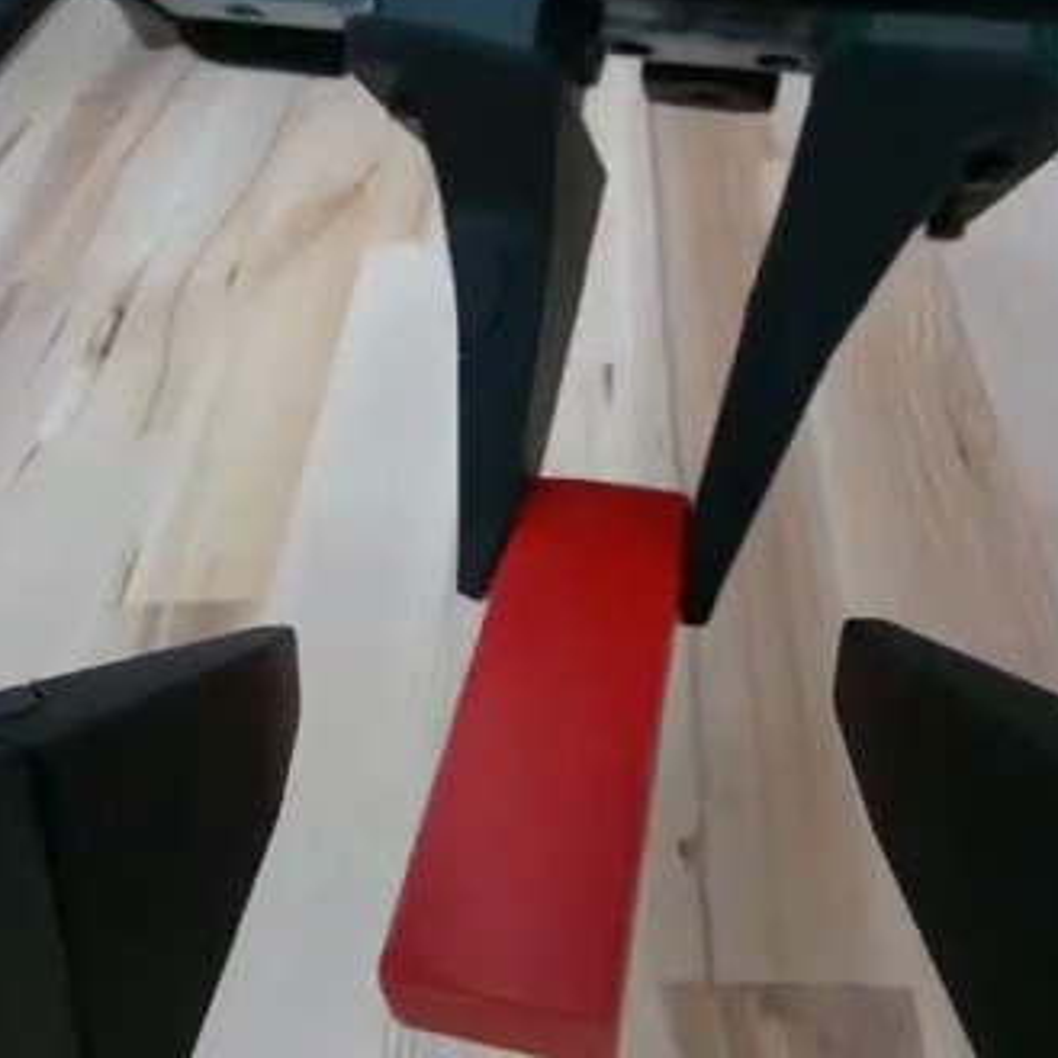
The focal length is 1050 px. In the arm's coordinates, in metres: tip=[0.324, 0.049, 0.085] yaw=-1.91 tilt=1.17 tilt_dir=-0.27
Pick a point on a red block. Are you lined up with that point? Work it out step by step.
Red block: at (503, 972)
Spot straight below the gripper: (579, 764)
Offset right in the image ≈ -0.010 m
Offset up in the image ≈ -0.024 m
Image right, in the arm's axes = (cos(yaw), sin(yaw)) = (cos(-1.91), sin(-1.91)) = (-0.333, -0.943)
Image up, in the arm's axes = (-sin(yaw), cos(yaw)) = (0.943, -0.333)
Move = offset right * image right + offset up * image up = -0.010 * (-0.333, -0.943) + (-0.024) * (0.943, -0.333) = (-0.019, 0.017) m
New position = tip + move = (0.324, 0.049) + (-0.019, 0.017) = (0.305, 0.066) m
Length of the move = sqrt((-0.019)^2 + 0.017^2) = 0.025 m
Lined up (within 0.02 m)? 0.025 >= 0.02, so no
